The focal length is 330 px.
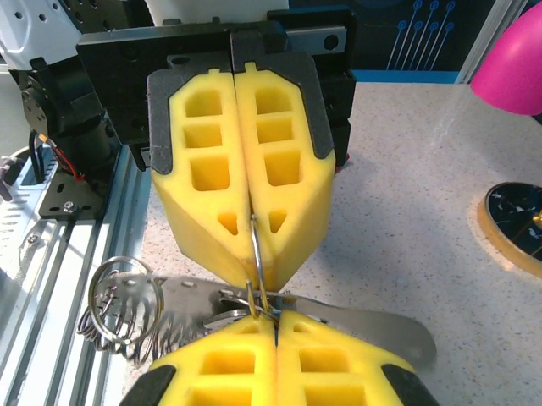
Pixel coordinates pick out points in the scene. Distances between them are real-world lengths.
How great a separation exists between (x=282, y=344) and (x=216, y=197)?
0.127 feet

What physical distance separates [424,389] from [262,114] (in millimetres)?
76

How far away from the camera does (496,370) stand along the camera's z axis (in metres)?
0.307

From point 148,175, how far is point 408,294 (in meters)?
0.355

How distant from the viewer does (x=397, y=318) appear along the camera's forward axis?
33.4 cm

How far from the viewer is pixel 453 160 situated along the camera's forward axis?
1.729ft

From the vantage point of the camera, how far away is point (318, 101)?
0.324 feet

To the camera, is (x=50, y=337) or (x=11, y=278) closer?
(x=50, y=337)

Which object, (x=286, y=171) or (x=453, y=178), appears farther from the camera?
(x=453, y=178)

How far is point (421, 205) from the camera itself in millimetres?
449

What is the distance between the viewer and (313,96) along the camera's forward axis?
3.92 inches

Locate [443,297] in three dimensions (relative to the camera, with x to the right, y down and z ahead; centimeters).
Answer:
(18.5, 9.8, 35.5)

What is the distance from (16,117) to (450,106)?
76.5 cm

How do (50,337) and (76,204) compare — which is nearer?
(50,337)

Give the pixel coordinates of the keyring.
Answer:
(257, 258)

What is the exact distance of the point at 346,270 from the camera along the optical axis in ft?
1.207

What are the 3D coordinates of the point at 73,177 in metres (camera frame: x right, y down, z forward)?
(-0.248, -0.036, 0.409)

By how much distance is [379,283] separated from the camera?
360mm
